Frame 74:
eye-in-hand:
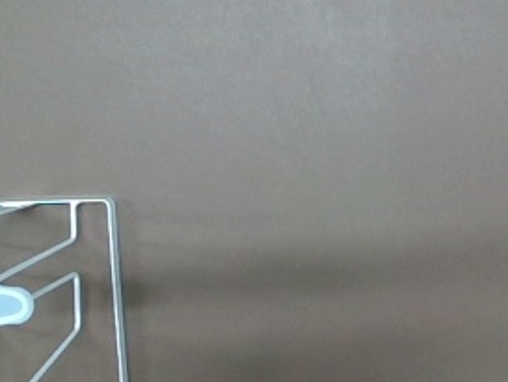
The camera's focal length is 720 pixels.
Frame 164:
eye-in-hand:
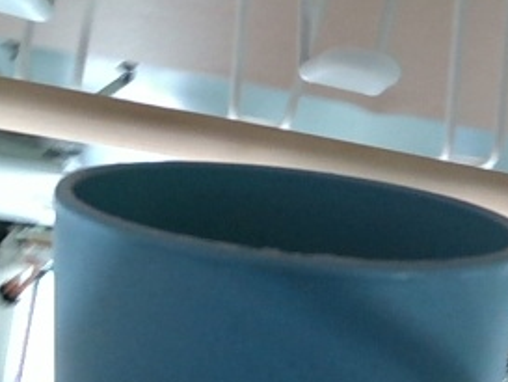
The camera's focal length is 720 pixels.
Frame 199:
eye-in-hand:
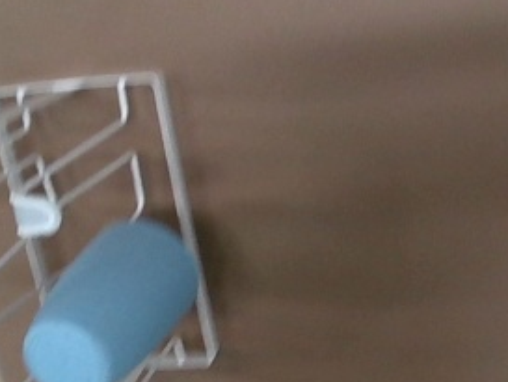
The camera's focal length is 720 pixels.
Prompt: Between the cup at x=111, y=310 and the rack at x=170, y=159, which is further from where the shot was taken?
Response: rack

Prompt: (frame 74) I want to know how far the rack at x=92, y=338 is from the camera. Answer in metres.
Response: 0.538

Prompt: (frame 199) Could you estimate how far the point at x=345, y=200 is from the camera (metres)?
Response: 0.493

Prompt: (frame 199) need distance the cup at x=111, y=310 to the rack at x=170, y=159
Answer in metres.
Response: 0.127

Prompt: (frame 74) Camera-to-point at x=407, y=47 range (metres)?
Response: 0.498

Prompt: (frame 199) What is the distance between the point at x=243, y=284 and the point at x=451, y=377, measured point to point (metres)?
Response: 0.170

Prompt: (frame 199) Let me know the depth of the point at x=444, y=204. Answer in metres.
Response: 0.477

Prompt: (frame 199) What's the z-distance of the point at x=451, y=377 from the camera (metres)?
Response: 0.526

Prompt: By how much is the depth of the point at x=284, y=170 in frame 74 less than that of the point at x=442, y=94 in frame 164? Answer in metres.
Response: 0.124

